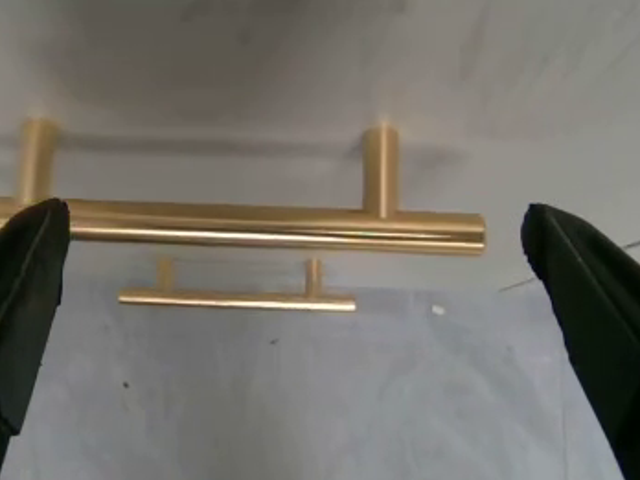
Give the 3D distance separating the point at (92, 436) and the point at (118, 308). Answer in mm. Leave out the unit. 120
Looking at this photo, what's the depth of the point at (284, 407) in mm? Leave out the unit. 548
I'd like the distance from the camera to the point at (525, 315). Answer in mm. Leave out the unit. 577
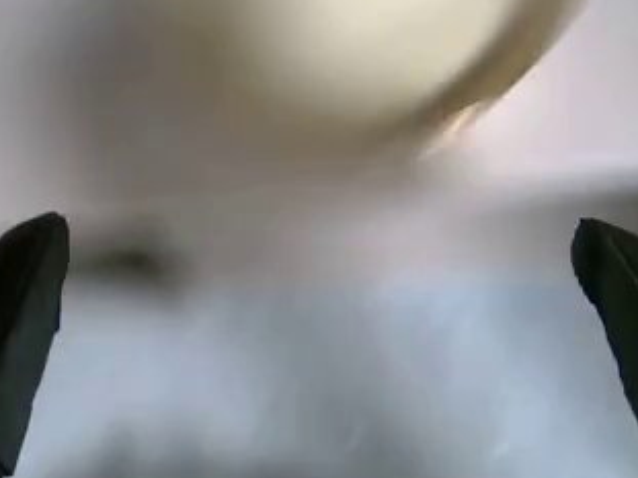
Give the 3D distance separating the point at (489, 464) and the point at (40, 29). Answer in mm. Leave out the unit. 514
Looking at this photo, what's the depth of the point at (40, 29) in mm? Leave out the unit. 276
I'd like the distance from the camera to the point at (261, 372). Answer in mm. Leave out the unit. 656
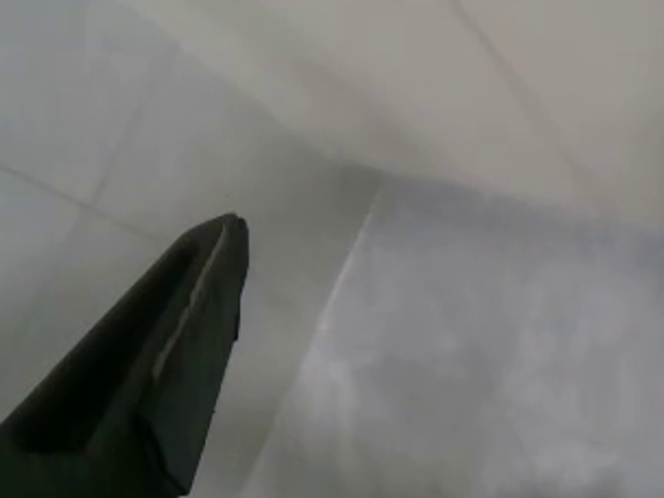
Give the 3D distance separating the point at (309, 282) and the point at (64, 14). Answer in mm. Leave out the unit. 469
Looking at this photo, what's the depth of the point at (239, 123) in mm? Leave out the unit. 933
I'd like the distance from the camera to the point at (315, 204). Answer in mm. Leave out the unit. 1046
